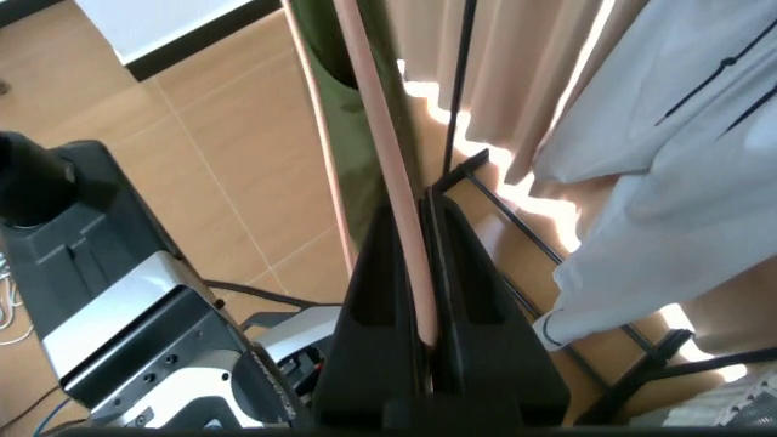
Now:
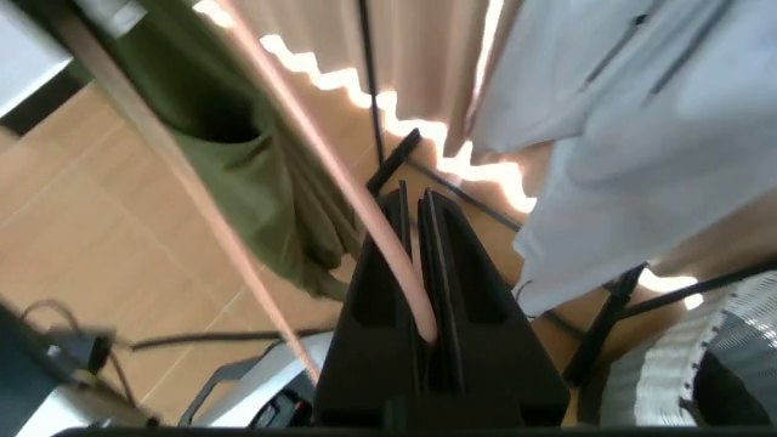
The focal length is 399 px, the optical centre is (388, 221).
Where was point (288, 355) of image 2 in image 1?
[319, 317]
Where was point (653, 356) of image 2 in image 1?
[678, 414]
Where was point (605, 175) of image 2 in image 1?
[663, 208]
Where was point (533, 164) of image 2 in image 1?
[590, 207]
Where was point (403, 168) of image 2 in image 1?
[465, 182]
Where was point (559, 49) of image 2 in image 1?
[644, 88]
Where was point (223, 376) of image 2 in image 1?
[258, 322]
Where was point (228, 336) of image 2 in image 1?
[266, 295]
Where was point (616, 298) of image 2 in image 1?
[651, 359]
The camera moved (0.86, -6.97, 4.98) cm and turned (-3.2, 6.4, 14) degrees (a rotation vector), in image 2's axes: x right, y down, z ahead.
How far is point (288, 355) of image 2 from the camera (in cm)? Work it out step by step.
In image 1: (319, 317)
Lens distortion: small
Without the rotation = (319, 317) rotated by (3.2, -6.4, -14) degrees = (297, 315)
Shift in y = 315 - 355 = -40 px
Pixels from centre = 315 - 221 = 94 px
Depth = (focal length · move down - pixels from centre · move ahead) / shift = (399 · (-6.97) - 94 · 4.98) / (-40) = (-2781.03 - 468.12) / (-40) = -3249.15 / (-40) = 81.2 cm
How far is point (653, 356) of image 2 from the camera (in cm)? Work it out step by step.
In image 1: (678, 414)
Lens distortion: small
Without the rotation = (678, 414) rotated by (3.2, -6.4, -14) degrees = (641, 311)
Shift in y = 311 - 356 = -45 px
Pixels from centre = 311 - 221 = 90 px
Depth = (focal length · move down - pixels from centre · move ahead) / shift = (399 · (-6.97) - 90 · 4.98) / (-45) = (-2781.03 - 448.2) / (-45) = -3229.23 / (-45) = 71.8 cm
